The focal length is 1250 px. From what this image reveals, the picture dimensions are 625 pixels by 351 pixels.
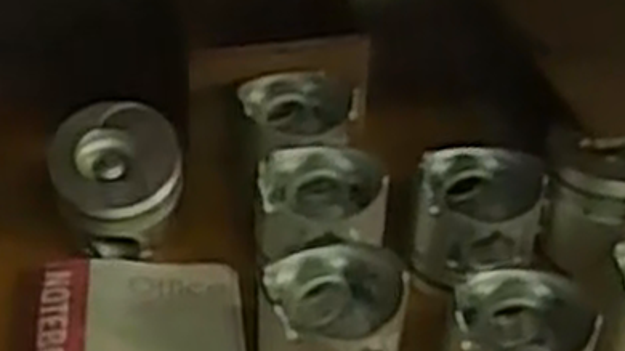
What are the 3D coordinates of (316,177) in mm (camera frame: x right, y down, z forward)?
(3, 1, 885)

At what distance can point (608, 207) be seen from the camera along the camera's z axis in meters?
0.877

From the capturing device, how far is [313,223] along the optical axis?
80.9cm

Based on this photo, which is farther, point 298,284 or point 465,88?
point 465,88

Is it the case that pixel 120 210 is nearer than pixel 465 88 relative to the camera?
Yes

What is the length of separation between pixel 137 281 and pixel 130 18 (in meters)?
0.353

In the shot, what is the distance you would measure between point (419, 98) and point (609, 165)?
0.267 metres

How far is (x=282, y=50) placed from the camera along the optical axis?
956 mm

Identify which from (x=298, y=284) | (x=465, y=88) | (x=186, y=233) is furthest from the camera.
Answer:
(x=465, y=88)

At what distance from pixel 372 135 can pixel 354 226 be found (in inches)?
5.47

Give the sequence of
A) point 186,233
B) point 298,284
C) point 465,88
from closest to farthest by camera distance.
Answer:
point 298,284 → point 186,233 → point 465,88

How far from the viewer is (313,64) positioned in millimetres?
951

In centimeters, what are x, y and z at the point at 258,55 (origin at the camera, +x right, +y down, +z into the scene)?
(-4.1, -9.1, 95.5)

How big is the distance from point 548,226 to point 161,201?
28.0 cm

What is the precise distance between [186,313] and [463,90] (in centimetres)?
38.2

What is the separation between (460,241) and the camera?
843 millimetres

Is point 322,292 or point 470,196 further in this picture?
point 470,196

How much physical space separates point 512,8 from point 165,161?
0.340 metres

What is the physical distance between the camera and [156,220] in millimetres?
855

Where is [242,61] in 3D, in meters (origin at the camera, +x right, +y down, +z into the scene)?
(-0.053, -0.086, 0.953)

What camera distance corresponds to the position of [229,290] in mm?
864

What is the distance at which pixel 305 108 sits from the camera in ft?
3.151

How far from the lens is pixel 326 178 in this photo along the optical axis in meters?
0.889
